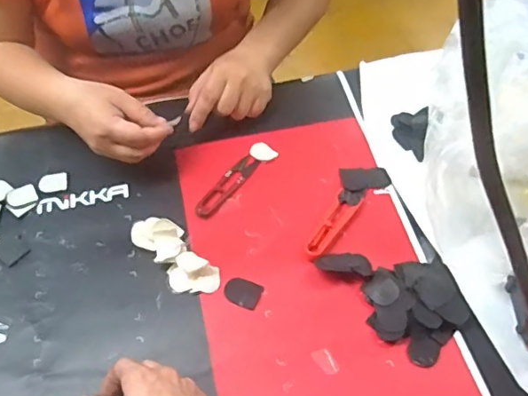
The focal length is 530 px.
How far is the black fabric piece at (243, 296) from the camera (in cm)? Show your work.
Opposite edges: (224, 286), (260, 300)
Actual size ≈ 3.7 cm
Size in the image = √((260 − 224)² + (300 − 286)²) = 39 px
Distance = focal length × actual size / size in the image = 530 × 3.7 / 39 = 50.3 cm
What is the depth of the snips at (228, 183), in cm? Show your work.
Opposite edges: (253, 158), (199, 217)
Actual size ≈ 9.0 cm
Size in the image = √((253 − 199)² + (217 − 158)²) = 80 px
Distance = focal length × actual size / size in the image = 530 × 9.0 / 80 = 59.6 cm
